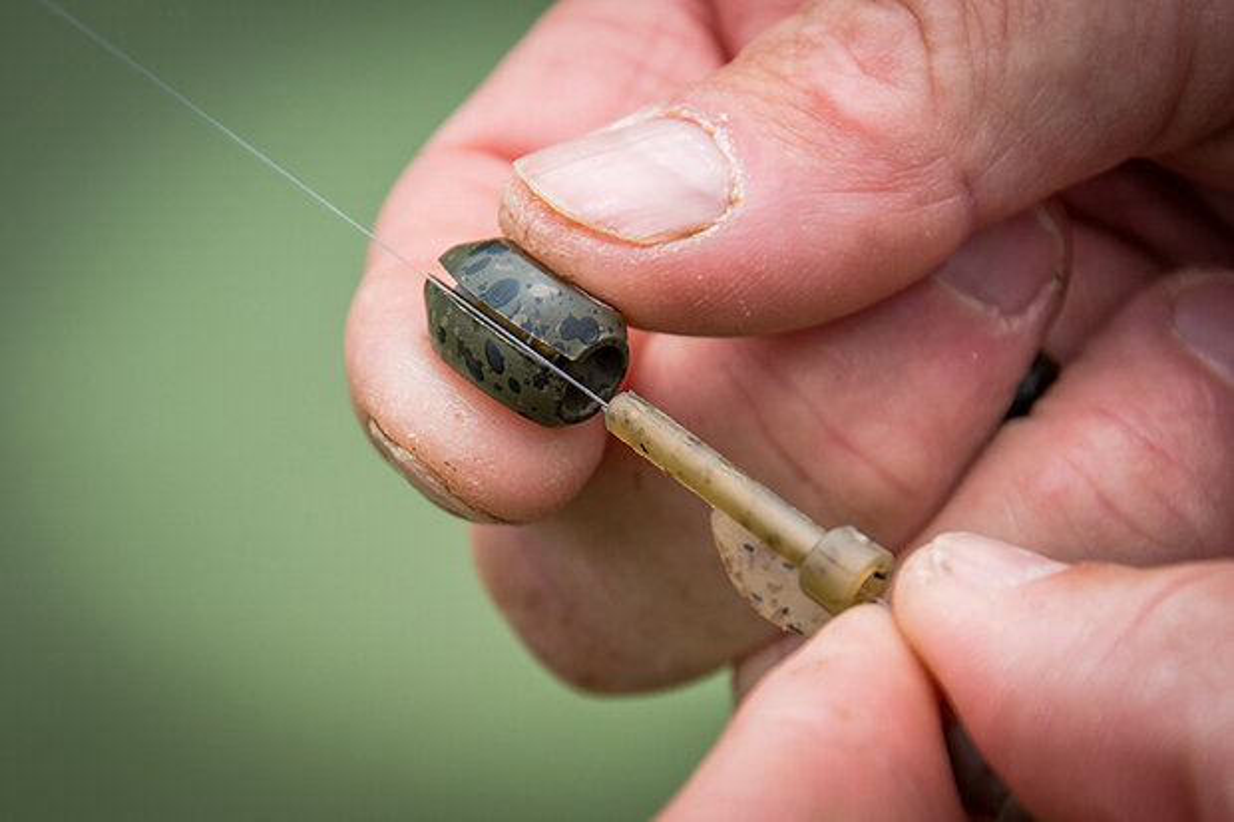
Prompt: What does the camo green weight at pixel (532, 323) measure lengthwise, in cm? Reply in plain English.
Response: Around 1.3 cm, longest side.

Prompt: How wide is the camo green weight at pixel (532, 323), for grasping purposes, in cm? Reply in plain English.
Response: About 0.8 cm, judging by the image.

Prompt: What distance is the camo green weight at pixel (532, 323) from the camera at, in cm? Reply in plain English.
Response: It's about 12.3 cm away.

